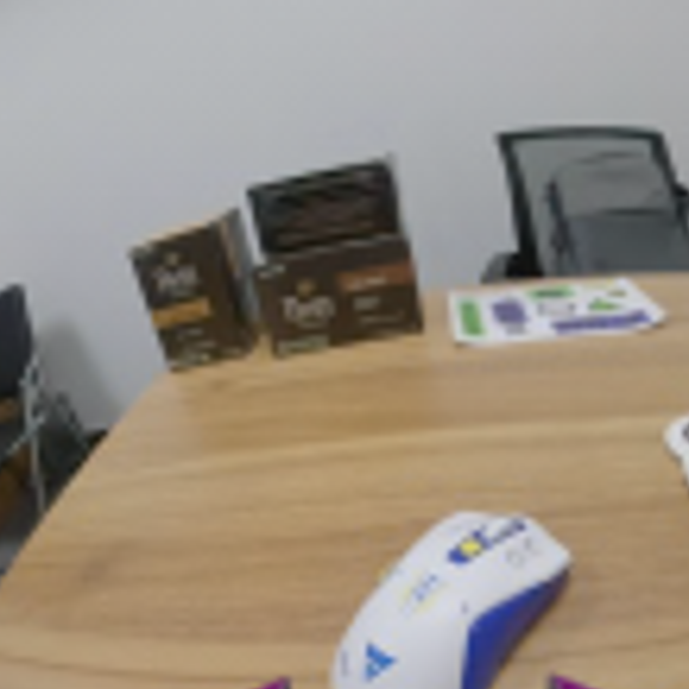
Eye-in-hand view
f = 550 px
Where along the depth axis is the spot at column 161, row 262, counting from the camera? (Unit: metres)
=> It's 0.555 metres away.
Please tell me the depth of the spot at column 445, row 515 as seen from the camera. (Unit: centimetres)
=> It's roughly 29.1 centimetres from the lens.
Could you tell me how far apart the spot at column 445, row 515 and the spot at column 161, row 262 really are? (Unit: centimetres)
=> About 40.5 centimetres apart.
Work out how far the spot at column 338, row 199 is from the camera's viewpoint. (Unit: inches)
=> Its depth is about 19.9 inches.
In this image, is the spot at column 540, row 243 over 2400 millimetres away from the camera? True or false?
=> False
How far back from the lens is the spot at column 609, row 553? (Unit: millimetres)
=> Estimated at 235 millimetres.
